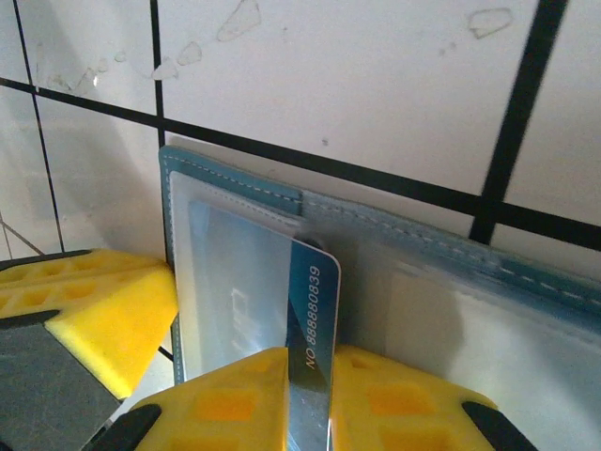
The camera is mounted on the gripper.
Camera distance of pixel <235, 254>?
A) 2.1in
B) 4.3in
B
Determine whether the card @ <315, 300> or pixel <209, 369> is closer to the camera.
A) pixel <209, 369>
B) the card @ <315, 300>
B
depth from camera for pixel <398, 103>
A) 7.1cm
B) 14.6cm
A
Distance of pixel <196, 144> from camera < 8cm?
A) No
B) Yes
A
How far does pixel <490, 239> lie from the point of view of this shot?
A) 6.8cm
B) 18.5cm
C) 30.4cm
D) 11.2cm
A
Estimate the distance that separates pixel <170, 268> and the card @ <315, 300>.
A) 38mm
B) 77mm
B
